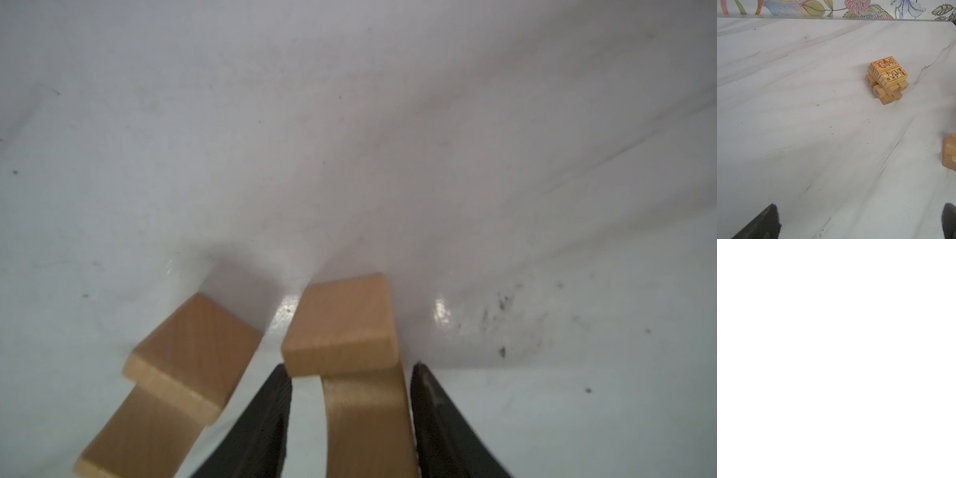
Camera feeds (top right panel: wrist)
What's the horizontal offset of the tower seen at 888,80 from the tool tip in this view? right by 5.7 cm
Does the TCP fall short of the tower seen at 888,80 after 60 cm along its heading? no
